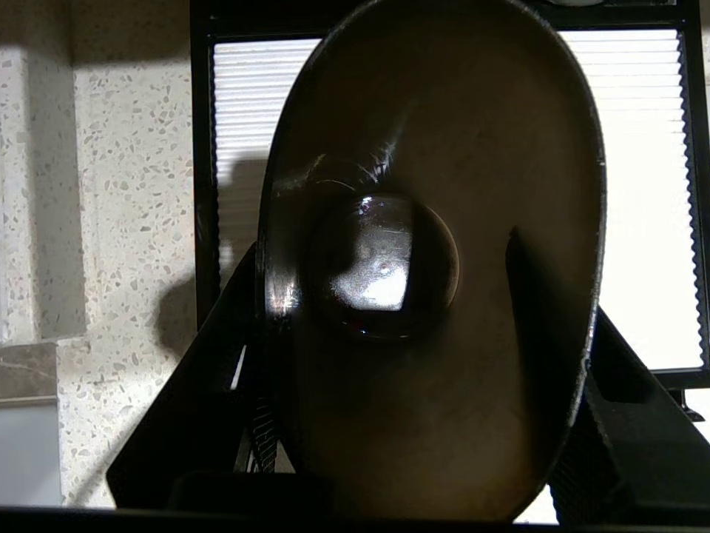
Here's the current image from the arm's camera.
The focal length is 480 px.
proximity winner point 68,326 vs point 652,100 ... point 652,100
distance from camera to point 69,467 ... 26 cm
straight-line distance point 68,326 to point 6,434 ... 34 cm
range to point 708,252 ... 19 cm
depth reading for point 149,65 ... 27 cm
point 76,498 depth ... 25 cm
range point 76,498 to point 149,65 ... 24 cm
